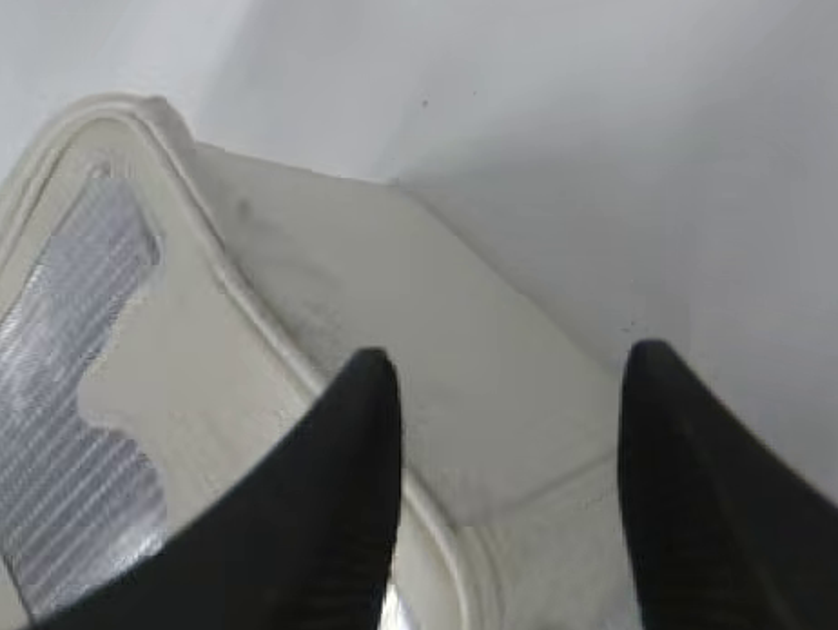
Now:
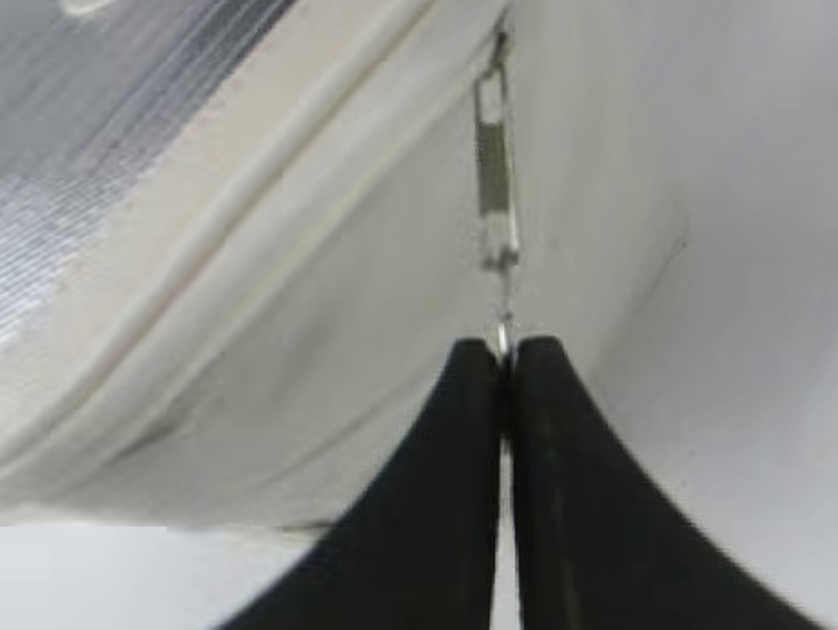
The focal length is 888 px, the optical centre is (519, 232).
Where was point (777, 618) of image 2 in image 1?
on the gripper
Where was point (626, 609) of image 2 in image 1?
on the gripper
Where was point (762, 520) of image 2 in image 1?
out of view
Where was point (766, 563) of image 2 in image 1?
out of view
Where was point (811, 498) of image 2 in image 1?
out of view
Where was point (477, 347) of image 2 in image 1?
on the gripper
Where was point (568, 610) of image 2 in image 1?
on the gripper
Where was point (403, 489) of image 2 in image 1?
on the gripper
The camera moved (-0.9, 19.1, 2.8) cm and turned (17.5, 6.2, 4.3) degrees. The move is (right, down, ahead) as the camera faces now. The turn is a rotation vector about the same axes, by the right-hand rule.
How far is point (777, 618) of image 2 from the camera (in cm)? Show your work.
Same point in image 1: it moves with the camera, so can't triangulate
Depth by eye ~ 6.3 cm
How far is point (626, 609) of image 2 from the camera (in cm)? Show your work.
Same point in image 1: it moves with the camera, so can't triangulate
Depth by eye ~ 6.5 cm
